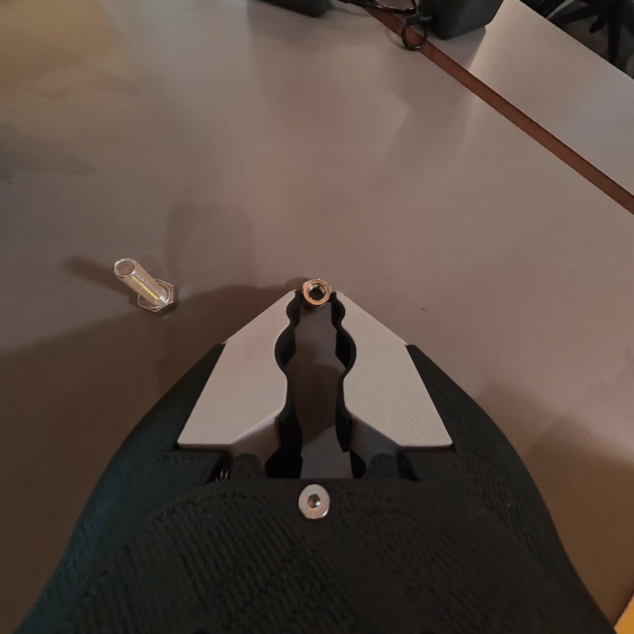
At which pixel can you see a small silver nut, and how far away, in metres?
(317, 293), 0.156 metres

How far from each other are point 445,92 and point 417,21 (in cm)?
7.4

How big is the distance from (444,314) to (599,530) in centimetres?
13.6

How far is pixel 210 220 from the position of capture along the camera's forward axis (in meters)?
0.165

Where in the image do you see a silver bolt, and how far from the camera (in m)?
(143,285), 0.121 m

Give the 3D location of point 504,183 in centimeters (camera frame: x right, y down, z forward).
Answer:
(14.7, -10.4, 20.8)

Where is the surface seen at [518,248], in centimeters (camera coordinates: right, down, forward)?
(14.4, -4.9, 19.1)

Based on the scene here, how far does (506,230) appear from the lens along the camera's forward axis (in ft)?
0.636

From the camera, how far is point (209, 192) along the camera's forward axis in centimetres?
17.0

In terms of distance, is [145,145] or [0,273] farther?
[145,145]

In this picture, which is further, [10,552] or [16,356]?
[16,356]

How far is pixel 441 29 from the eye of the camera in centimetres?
24.7

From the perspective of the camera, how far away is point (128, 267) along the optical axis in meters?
0.114

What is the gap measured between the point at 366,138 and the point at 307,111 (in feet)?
0.163

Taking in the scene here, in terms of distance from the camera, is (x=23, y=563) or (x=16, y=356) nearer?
(x=23, y=563)

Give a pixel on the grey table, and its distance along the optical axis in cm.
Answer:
[342, 154], 19.5 cm

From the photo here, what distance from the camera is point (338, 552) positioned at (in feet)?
0.144

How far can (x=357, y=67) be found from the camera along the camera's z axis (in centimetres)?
22.6

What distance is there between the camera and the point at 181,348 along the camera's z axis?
14.0 centimetres

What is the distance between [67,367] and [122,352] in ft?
0.079
